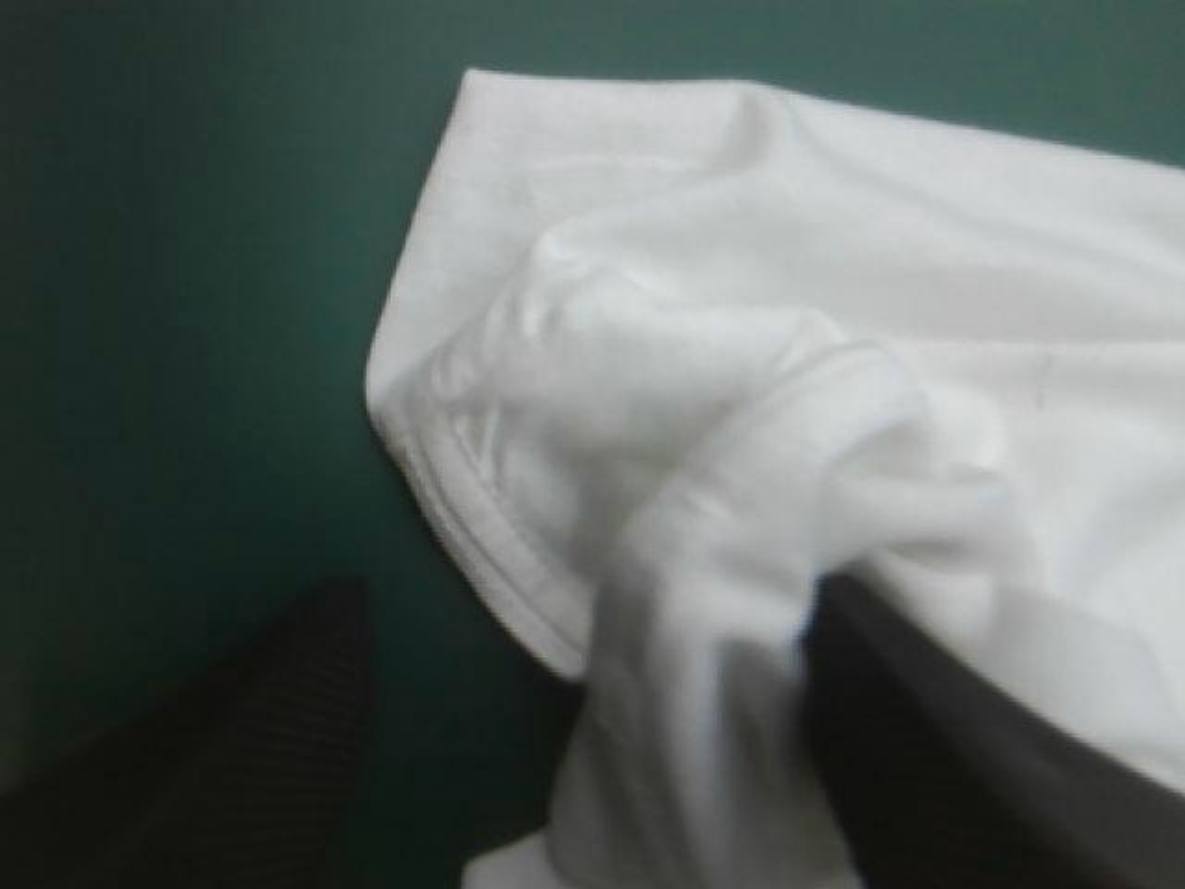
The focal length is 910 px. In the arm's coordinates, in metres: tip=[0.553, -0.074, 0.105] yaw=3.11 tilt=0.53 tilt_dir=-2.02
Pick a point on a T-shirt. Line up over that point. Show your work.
T-shirt: pixel (741, 332)
Going straight down, the gripper lands at: (589, 635)
Error right in the image ≈ 0.022 m
Error up in the image ≈ 0.041 m
Image right, in the arm's axes = (cos(yaw), sin(yaw)) = (cos(3.11), sin(3.11)) = (-1.000, 0.032)
Image up, in the arm's axes = (-sin(yaw), cos(yaw)) = (-0.032, -1.000)
Move = error right × image right + error up × image up = 0.022 × (-1.000, 0.032) + 0.041 × (-0.032, -1.000) = (-0.023, -0.040) m
Goal = tip + move = (0.553, -0.074) + (-0.023, -0.040) = (0.530, -0.114) m
Length of the move = √((-0.023)² + (-0.040)²) = 0.046 m
Lined up to begin with (within 0.02 m)? 0.046 ≥ 0.02, so no
